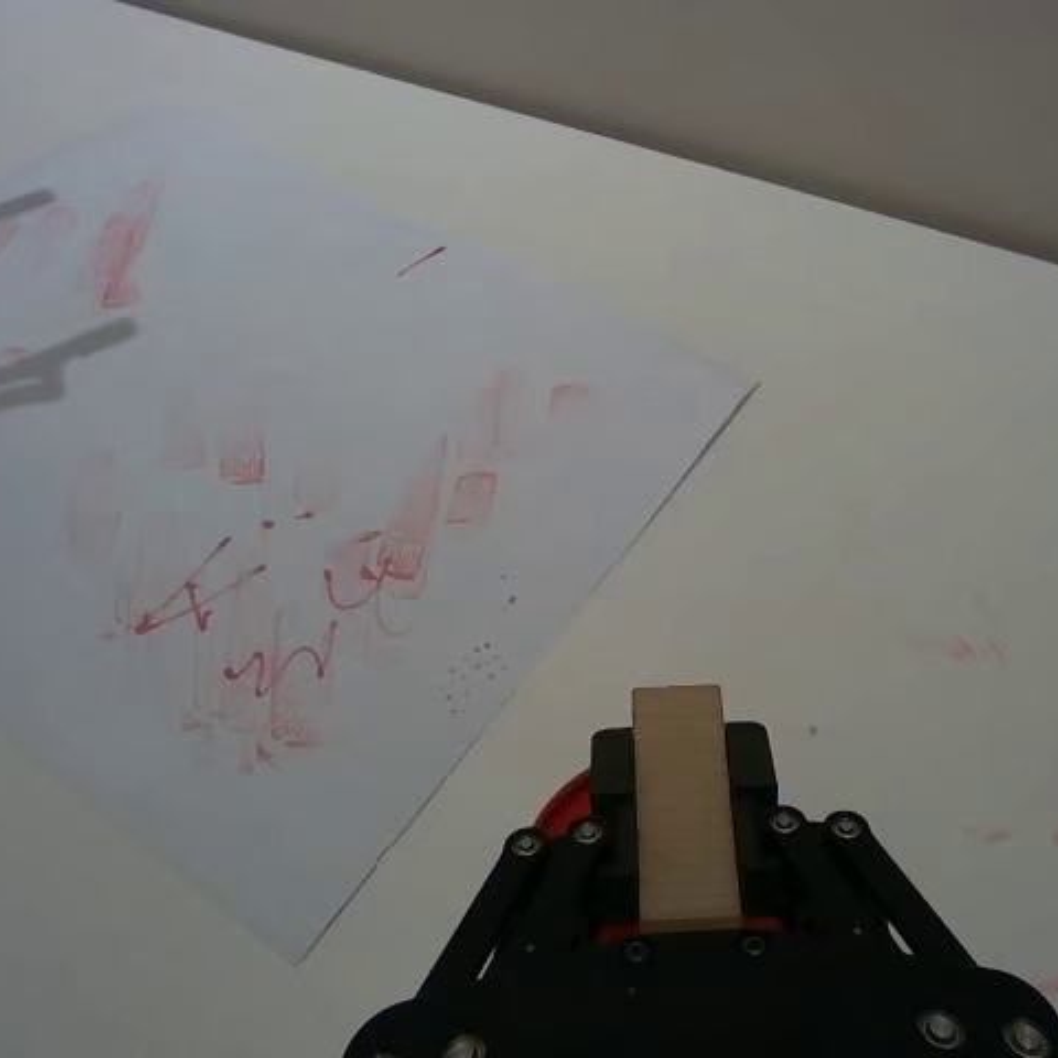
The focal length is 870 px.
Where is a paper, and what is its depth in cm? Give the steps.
Pixel: (298, 463)
Endpoints: (15, 731), (412, 228)
Size in pixels = √((412 - 15)² + (731 - 228)²) = 641 px
Real size ≈ 20.9 cm
Distance = focal length · real size / size in pixels = 870 · 20.9 / 641 = 28.4 cm
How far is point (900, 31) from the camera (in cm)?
29.5
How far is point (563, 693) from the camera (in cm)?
22.3
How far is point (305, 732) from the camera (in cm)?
21.5
